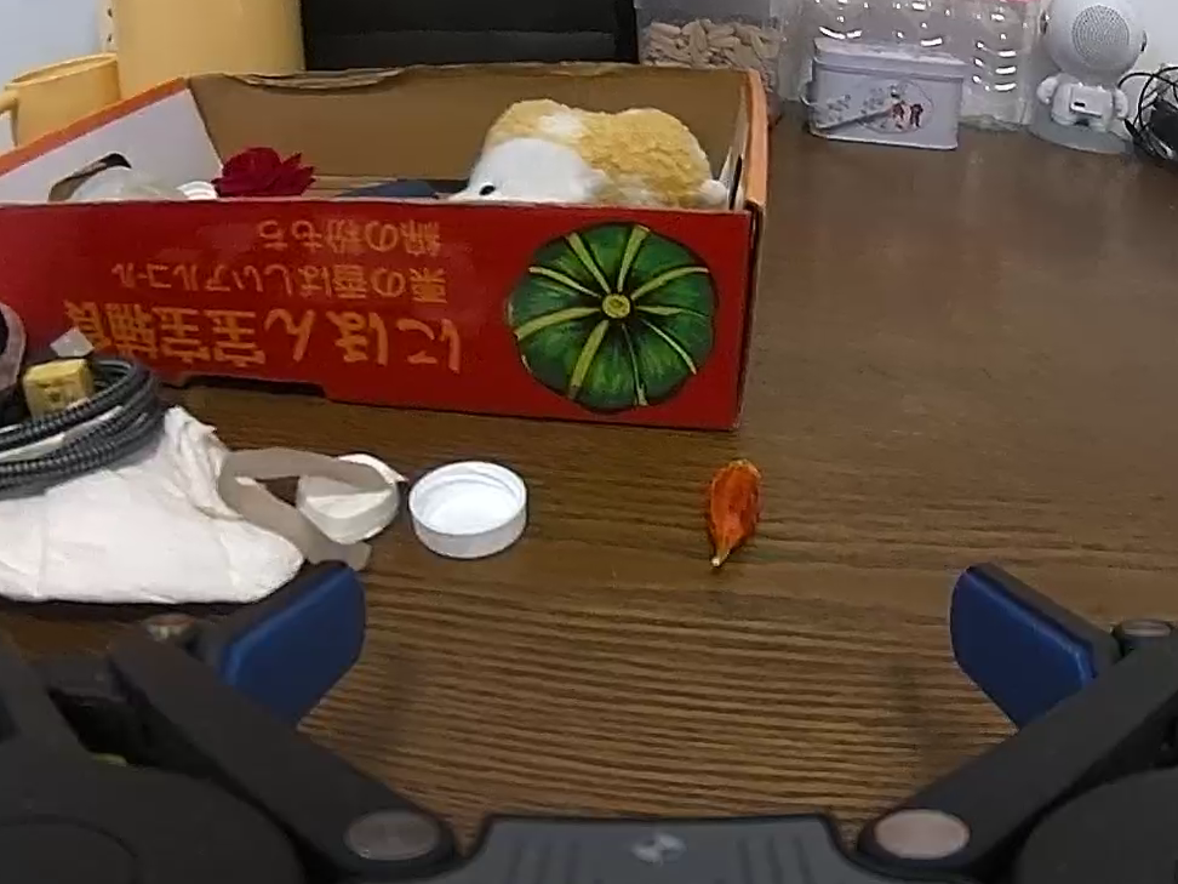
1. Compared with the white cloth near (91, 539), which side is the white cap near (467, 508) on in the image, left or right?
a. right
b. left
a. right
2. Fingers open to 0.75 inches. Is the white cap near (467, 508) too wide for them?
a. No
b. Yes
b. Yes
